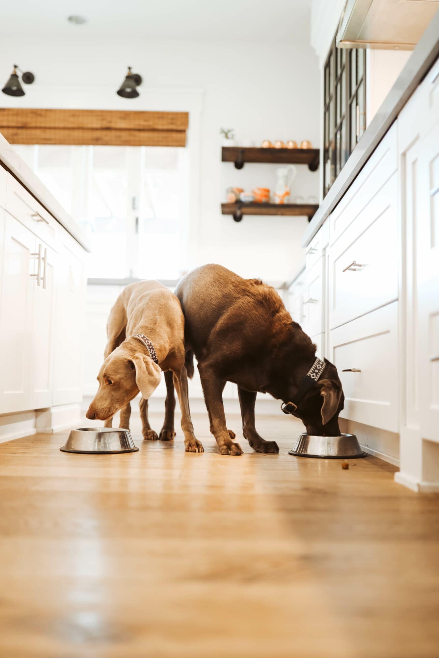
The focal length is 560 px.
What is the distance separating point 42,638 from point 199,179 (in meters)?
5.89

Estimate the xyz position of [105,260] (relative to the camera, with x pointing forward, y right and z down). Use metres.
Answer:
(6.23, -1.27, -0.77)

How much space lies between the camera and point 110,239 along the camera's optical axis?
20.5 ft

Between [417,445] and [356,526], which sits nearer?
[356,526]

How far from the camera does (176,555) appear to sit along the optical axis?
3.05ft

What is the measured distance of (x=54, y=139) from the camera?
6.14 metres

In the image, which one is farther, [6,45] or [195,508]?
[6,45]

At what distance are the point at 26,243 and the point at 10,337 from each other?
482 mm

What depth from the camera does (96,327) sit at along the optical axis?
18.3 feet

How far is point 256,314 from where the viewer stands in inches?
98.2

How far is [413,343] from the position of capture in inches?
64.7

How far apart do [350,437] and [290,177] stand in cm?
426

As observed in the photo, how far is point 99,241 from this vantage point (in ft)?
20.5

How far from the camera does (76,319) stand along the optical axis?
377 cm

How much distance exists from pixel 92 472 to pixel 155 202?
194 inches

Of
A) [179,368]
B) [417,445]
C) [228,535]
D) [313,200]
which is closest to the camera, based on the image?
[228,535]

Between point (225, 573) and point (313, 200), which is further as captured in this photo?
point (313, 200)

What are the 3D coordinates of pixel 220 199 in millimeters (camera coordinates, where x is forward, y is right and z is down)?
(6156, 15, -1428)

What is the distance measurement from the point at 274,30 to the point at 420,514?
6103 mm

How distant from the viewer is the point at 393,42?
295cm

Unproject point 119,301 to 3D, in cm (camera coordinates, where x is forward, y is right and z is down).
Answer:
(319, -57, -16)

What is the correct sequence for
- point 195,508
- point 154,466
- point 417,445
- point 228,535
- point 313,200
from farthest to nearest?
point 313,200, point 154,466, point 417,445, point 195,508, point 228,535

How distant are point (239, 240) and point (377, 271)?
4.15 meters
